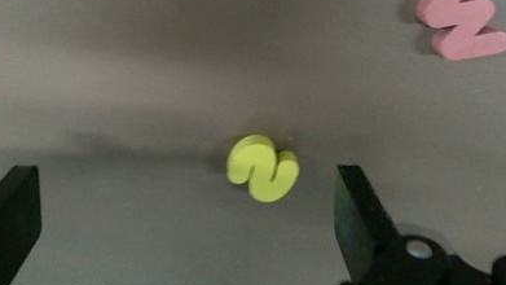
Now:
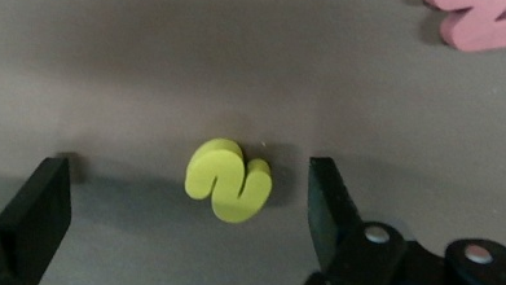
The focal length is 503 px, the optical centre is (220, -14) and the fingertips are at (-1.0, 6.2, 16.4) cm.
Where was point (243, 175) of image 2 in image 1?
[275, 164]
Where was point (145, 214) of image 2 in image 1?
[181, 188]
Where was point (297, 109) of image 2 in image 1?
[314, 106]
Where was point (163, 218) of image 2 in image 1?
[200, 191]
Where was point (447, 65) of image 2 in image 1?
[437, 70]
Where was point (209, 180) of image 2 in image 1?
[247, 169]
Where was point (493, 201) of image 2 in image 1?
[479, 180]
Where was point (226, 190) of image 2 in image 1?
[261, 177]
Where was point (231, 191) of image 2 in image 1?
[265, 176]
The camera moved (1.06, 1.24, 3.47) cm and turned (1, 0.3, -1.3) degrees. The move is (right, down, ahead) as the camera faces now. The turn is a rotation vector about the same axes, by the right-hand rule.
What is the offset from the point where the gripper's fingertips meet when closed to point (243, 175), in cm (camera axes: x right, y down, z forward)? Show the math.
In image 1: (275, 164)
Lens distortion: small
With the camera's turn undone = (275, 164) rotated by (-1, -0.3, 1.3) degrees = (269, 175)
Disparity in x = 269 - 243 = 26 px
Pixels from centre = 269 - 220 = 49 px
Depth = (focal length * move right - pixels from centre * move ahead) / disparity = (503 * 1.06 - 49 * 3.47) / 26 = (533.18 - 170.03) / 26 = 363.15 / 26 = 14.0 cm
Right of the camera = (x - centre x) * depth / focal length = (243 - 220) * 14.0 / 503 = 0.6 cm
Down from the camera = (y - centre y) * depth / focal length = (175 - (-14)) * 14.0 / 503 = 5.3 cm
Offset = (right, down, depth) - fingertips = (0.6, 5.3, 14.0) - (-1.0, 6.2, 16.4) = (1.6, -0.9, -2.4) cm
Would the fingertips close on that exact spot? maybe
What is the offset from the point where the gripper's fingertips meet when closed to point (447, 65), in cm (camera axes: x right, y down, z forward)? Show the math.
In image 1: (437, 70)
Lens distortion: small
With the camera's turn undone = (437, 70) rotated by (-1, -0.3, 1.3) degrees = (433, 84)
Disparity in y = 84 - 65 = 19 px
Pixels from centre = 84 - (-14) = 98 px
Depth = (focal length * move down - pixels from centre * move ahead) / disparity = (503 * 1.24 - 98 * 3.47) / 19 = (623.72 - 340.06) / 19 = 283.66 / 19 = 14.9 cm
Right of the camera = (x - centre x) * depth / focal length = (447 - 220) * 14.9 / 503 = 6.7 cm
Down from the camera = (y - centre y) * depth / focal length = (65 - (-14)) * 14.9 / 503 = 2.3 cm
Offset = (right, down, depth) - fingertips = (6.7, 2.3, 14.9) - (-1.0, 6.2, 16.4) = (7.7, -3.9, -1.5) cm
Would the fingertips close on that exact spot? no
